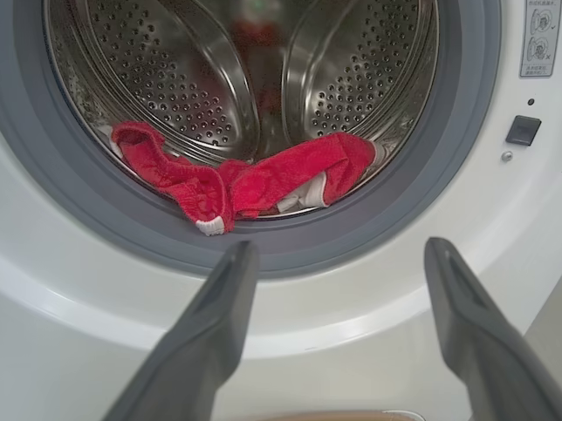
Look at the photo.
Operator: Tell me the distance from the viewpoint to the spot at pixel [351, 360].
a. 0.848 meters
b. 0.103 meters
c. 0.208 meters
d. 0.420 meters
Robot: d. 0.420 meters
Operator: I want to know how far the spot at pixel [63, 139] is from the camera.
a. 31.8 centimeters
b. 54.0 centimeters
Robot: a. 31.8 centimeters
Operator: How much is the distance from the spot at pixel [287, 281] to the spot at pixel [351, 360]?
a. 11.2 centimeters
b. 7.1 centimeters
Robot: a. 11.2 centimeters
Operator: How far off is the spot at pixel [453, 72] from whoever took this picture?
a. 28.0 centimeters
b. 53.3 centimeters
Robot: a. 28.0 centimeters
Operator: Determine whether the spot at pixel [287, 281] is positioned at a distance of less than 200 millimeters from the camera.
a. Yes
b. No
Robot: b. No
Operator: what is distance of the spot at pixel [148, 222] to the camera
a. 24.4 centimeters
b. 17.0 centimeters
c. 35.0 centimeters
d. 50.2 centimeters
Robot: c. 35.0 centimeters
